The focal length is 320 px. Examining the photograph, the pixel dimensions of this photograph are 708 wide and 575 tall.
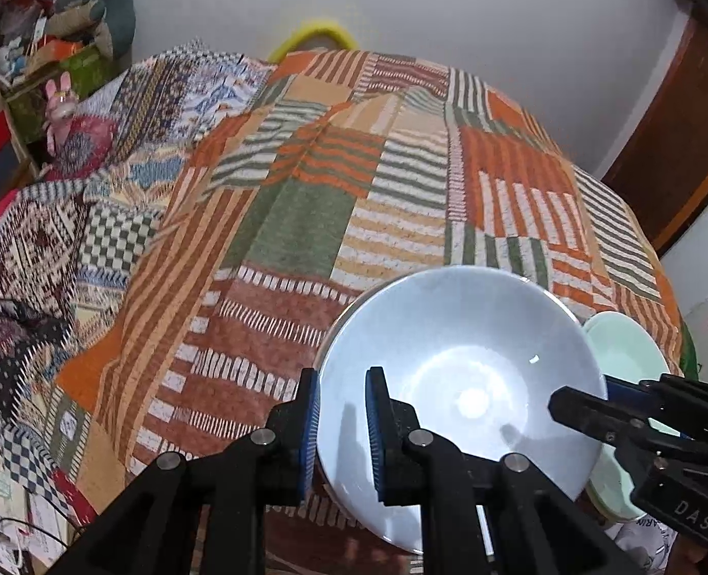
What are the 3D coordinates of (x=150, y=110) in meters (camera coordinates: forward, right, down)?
(0.531, -0.469, -0.419)

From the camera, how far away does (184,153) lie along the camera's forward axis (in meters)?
0.501

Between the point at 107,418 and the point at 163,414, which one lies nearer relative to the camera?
the point at 163,414

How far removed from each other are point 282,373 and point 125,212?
38.9cm

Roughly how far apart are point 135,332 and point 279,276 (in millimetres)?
136

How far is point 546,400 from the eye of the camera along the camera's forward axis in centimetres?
14.0

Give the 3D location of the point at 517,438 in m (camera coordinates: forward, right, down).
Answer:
(0.137, 0.088, 0.080)

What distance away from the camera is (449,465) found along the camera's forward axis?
6.5cm

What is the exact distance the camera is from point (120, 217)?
362 millimetres

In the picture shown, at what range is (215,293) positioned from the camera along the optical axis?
0.232m

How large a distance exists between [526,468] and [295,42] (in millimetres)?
1528

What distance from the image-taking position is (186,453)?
15.4 centimetres

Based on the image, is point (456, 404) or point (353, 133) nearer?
point (456, 404)

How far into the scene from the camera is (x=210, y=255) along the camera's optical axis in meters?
0.262

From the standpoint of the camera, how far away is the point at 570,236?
10.69 inches

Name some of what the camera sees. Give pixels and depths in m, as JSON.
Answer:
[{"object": "pale blue glazed ceramic bowl", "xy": [464, 391], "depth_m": 0.150}]

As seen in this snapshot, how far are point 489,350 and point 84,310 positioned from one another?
18.75 inches

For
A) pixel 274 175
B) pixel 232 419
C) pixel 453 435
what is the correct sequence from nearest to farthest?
pixel 453 435
pixel 232 419
pixel 274 175
